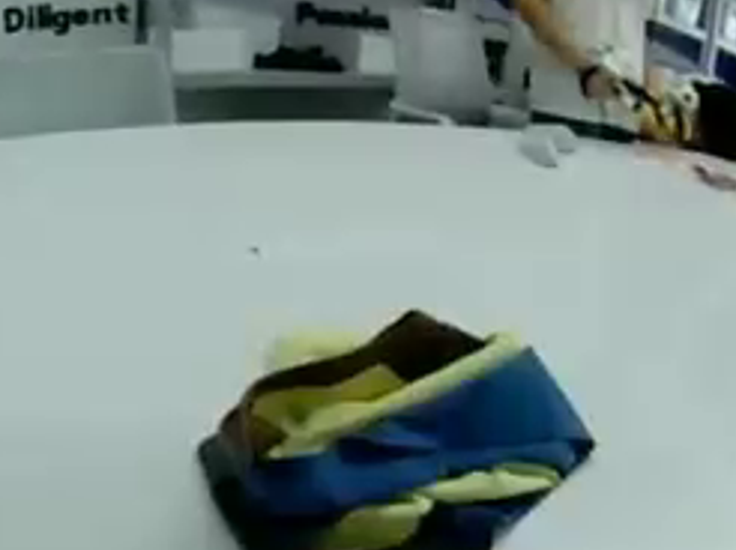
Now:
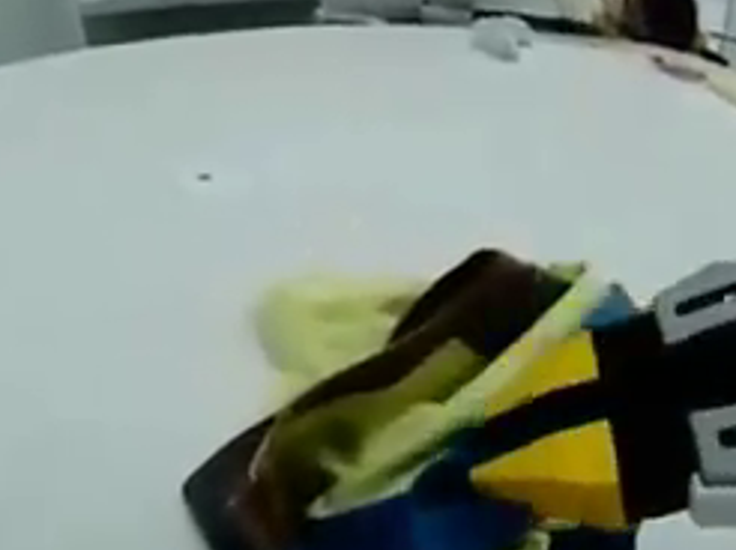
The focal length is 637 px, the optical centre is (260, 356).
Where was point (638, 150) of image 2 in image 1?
[638, 253]
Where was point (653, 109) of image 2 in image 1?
[681, 218]
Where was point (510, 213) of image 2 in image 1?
[493, 297]
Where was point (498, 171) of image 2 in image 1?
[496, 264]
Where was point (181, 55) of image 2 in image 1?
[256, 140]
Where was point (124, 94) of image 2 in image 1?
[202, 171]
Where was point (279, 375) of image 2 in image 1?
hidden
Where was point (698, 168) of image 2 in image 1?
[692, 271]
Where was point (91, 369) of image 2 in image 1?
[148, 371]
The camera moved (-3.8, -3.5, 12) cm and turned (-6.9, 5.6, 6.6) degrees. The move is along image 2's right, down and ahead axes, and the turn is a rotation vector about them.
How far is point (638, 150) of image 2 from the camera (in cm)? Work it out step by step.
In image 1: (638, 253)
Lens distortion: too large to triangulate
Depth by eye ≈ 59.1 cm
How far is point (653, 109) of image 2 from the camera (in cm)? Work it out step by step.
In image 1: (681, 218)
Lens distortion: too large to triangulate
Depth by eye ≈ 76.5 cm
